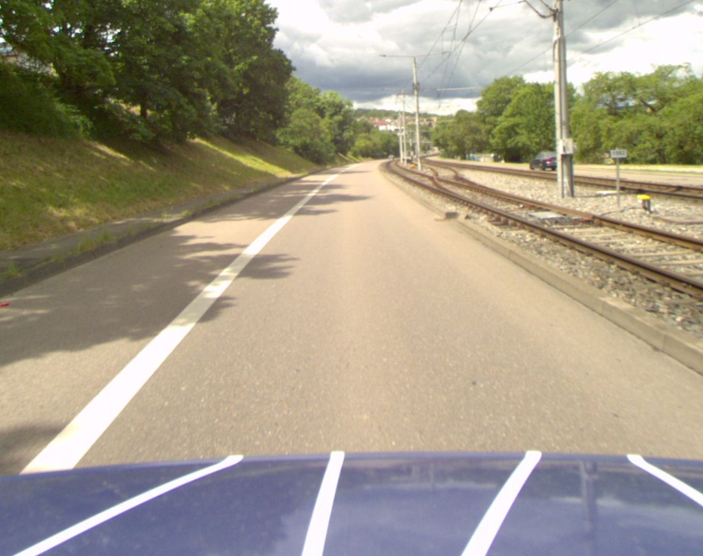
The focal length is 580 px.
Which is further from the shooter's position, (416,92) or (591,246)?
(416,92)

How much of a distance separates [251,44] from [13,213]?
4226cm

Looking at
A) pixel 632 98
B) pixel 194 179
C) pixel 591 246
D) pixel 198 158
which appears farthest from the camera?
pixel 632 98

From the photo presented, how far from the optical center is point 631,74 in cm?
5379

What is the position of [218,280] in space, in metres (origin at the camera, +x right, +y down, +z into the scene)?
(-1.87, -0.01, 8.20)

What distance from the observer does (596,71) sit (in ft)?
180

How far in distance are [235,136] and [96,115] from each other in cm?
2635

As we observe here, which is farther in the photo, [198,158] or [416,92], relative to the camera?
[416,92]

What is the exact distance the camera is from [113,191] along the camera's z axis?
54.3 ft

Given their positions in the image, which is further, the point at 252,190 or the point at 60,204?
the point at 252,190

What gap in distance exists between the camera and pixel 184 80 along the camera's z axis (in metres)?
24.5

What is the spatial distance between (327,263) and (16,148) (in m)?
11.8

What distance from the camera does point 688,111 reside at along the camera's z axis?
165ft

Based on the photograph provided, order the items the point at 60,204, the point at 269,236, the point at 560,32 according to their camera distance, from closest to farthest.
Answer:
1. the point at 269,236
2. the point at 60,204
3. the point at 560,32

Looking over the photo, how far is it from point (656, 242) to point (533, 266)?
2857 millimetres

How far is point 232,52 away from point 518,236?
4503cm

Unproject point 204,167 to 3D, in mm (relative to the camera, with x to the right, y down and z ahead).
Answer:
(-7768, -5812, 29657)

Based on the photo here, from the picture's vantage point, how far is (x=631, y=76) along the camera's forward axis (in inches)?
2106

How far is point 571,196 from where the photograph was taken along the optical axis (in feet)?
54.8

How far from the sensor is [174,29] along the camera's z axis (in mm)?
24453

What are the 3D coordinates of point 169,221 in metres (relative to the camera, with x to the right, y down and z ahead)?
(-4.33, -1.36, 13.60)

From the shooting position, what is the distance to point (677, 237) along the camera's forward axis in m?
10.1

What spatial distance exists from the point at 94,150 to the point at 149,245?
1199 cm
